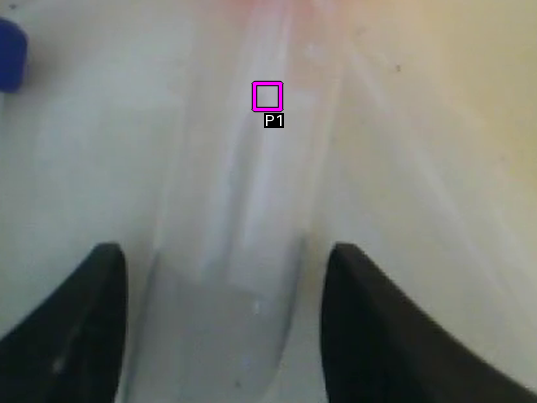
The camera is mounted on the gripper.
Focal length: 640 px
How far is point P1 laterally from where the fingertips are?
right by 0.8 cm
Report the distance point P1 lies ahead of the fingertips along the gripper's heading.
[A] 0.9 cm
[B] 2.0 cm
[B]
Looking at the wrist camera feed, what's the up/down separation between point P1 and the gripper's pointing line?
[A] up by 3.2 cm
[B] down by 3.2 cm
[A]
